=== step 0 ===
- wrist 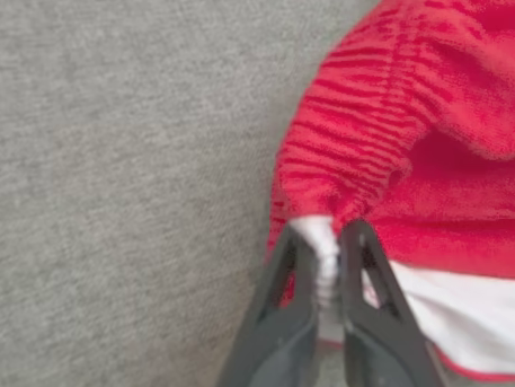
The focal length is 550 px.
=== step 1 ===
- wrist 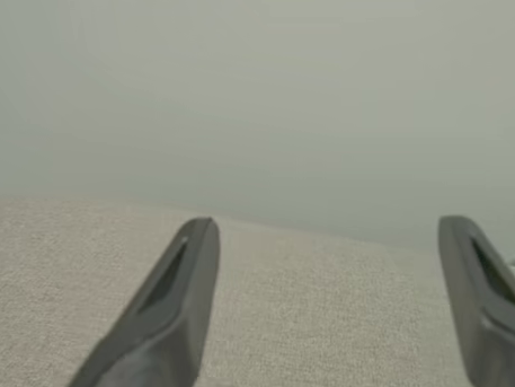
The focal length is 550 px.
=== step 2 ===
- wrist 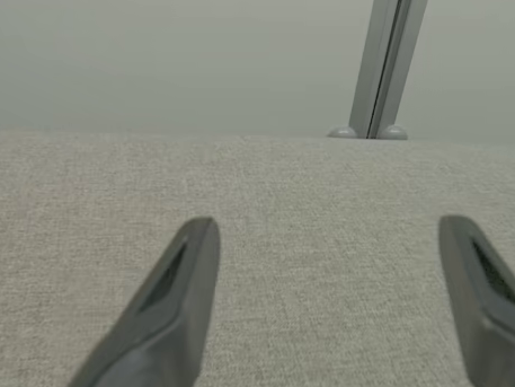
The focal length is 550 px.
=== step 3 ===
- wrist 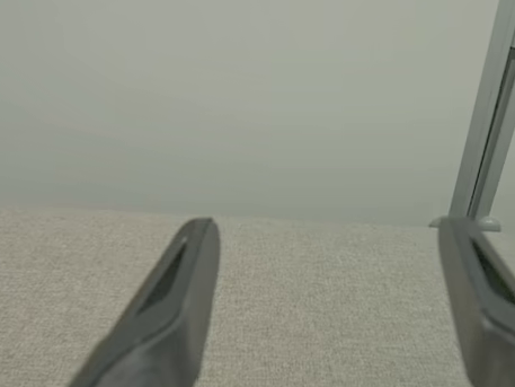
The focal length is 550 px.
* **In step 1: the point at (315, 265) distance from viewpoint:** 44 centimeters.
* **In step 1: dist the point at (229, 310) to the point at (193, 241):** 28 centimeters.
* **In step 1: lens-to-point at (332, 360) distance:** 32 centimeters.
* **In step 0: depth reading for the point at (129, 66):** 15 centimeters.
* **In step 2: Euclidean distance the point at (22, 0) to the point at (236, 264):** 45 centimeters.
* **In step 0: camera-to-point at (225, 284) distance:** 13 centimeters.
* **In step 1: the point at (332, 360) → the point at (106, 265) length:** 18 centimeters.
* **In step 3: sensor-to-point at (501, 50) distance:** 69 centimeters.
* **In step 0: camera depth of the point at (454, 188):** 13 centimeters.
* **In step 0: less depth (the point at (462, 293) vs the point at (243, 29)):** The point at (462, 293).
